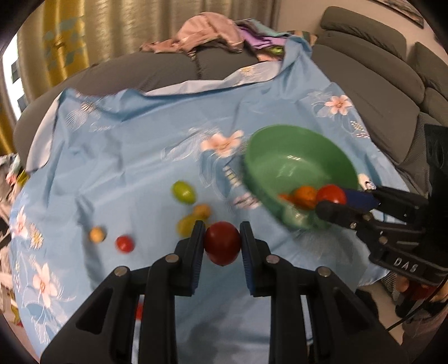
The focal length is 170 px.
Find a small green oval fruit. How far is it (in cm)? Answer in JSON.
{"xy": [184, 192], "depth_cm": 26.8}
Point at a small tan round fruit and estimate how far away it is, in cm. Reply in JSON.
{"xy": [203, 210], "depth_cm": 25.2}
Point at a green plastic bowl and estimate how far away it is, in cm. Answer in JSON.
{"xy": [285, 158], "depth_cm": 34.6}
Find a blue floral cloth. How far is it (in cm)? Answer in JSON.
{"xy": [108, 158], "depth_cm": 30.5}
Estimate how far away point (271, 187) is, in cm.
30.3
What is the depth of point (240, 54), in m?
0.558
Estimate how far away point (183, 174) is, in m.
0.320
